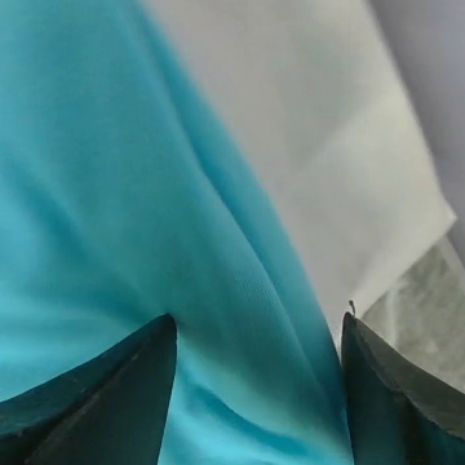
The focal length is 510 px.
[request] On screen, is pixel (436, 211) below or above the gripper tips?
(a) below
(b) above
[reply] (b)
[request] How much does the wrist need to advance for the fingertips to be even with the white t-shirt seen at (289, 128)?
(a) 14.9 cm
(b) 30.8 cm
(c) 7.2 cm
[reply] (c)
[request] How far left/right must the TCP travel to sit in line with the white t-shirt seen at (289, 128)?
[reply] right 1.0 cm
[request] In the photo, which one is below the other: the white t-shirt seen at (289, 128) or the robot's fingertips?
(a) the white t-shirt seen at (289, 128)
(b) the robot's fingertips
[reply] (b)
